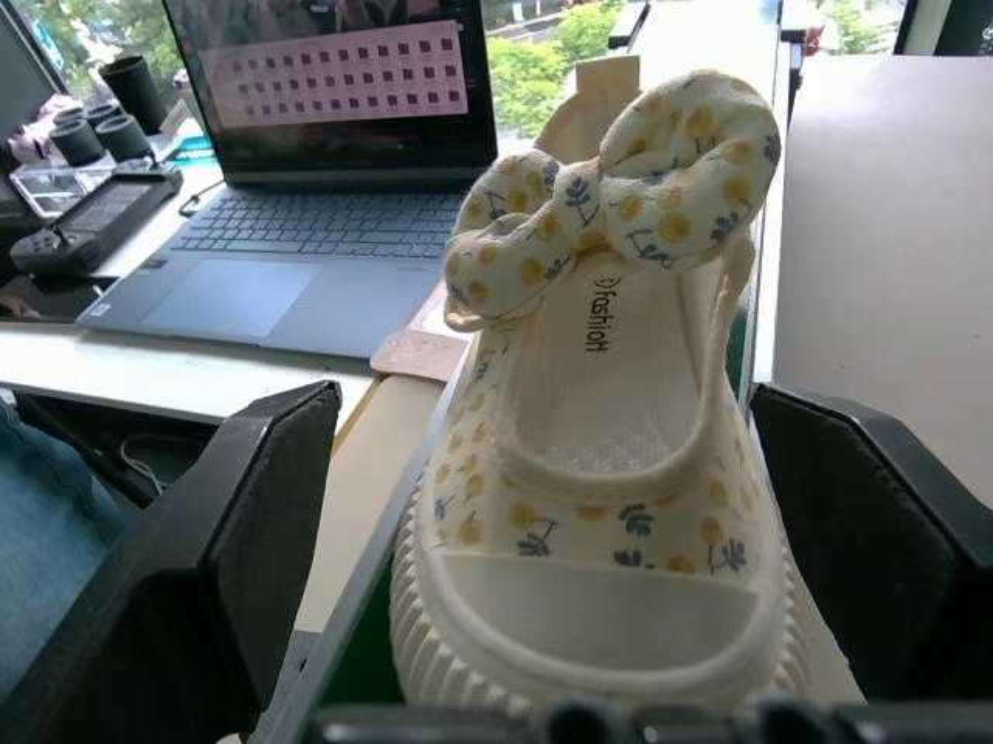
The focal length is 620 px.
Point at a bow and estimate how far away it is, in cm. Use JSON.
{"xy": [674, 186], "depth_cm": 9.8}
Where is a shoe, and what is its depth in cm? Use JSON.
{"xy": [591, 549], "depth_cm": 9.4}
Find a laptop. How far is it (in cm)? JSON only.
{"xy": [346, 107], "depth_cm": 56.7}
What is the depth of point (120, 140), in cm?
85.6
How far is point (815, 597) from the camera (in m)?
0.084
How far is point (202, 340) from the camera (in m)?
0.464
